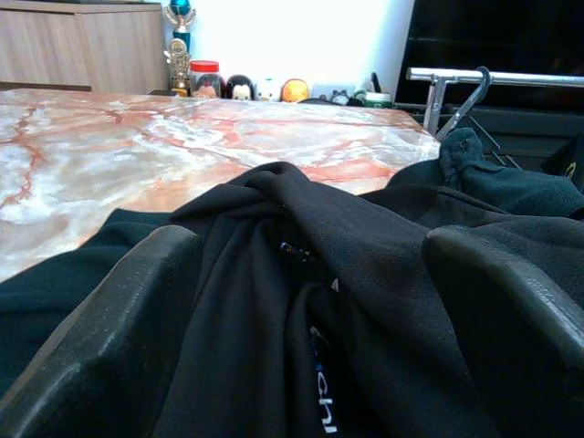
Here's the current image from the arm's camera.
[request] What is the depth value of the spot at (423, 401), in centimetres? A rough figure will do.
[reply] Approximately 10 centimetres
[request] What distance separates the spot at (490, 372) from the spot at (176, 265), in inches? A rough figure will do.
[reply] Approximately 3 inches
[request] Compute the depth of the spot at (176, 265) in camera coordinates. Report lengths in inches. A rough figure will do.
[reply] Approximately 3 inches
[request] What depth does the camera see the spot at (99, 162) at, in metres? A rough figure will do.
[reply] Approximately 0.45 metres
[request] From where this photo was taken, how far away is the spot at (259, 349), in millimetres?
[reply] Approximately 132 millimetres
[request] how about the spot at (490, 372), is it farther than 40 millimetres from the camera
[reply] Yes
